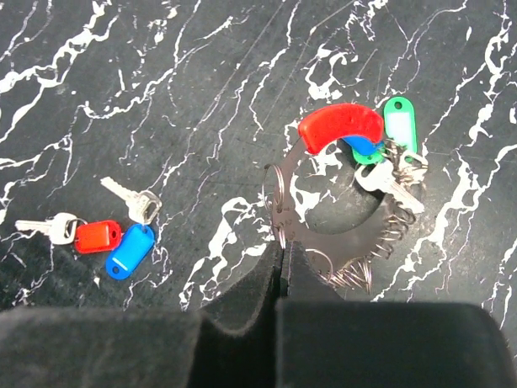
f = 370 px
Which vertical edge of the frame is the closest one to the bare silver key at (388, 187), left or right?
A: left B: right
B
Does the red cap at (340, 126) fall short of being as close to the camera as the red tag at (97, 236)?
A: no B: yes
A
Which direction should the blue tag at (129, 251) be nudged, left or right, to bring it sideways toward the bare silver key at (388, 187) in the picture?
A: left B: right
B
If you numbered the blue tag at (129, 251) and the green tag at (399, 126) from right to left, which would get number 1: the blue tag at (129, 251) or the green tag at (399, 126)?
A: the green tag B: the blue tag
A
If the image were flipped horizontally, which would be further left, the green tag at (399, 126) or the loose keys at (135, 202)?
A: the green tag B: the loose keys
A
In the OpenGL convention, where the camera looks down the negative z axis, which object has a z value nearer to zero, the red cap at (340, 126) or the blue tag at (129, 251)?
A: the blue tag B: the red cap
B
